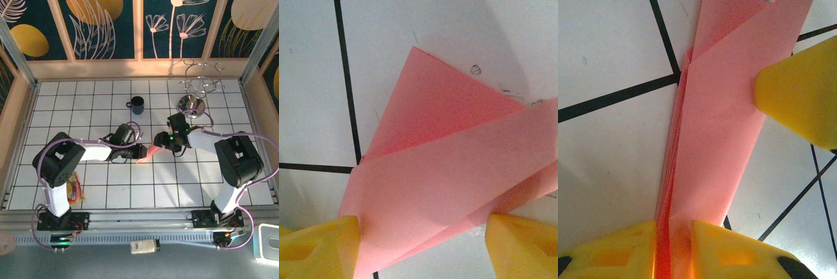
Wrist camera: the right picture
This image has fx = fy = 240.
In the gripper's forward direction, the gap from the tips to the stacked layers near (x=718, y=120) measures 0.029m.
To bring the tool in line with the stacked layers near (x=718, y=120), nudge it right.
